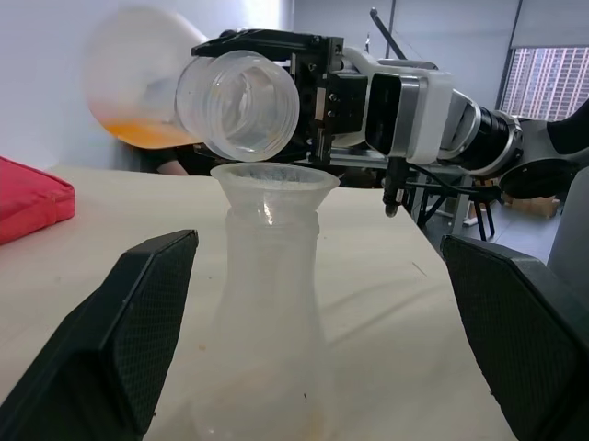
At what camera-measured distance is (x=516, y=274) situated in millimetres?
70

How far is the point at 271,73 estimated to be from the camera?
0.181m

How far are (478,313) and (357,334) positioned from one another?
9.07 inches

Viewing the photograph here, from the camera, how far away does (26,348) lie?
0.858ft

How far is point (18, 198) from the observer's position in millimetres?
453

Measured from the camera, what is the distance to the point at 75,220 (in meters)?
0.524

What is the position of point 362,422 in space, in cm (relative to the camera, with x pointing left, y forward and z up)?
(-4.2, 21.6, -12.1)

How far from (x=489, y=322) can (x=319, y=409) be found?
17.6 centimetres

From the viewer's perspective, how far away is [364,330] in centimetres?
30.7

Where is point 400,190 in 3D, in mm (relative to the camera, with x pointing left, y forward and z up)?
(-91, 304, 27)

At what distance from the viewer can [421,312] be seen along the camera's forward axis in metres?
0.342

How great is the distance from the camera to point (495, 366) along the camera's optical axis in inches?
2.95

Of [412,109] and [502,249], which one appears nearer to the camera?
[502,249]

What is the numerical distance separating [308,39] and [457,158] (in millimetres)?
187

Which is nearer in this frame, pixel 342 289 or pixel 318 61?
pixel 318 61

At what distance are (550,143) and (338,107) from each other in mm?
221

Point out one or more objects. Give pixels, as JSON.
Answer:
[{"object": "bottle", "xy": [269, 331]}, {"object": "funnel", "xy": [273, 185]}]

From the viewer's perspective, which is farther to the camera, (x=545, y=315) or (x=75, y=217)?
(x=75, y=217)
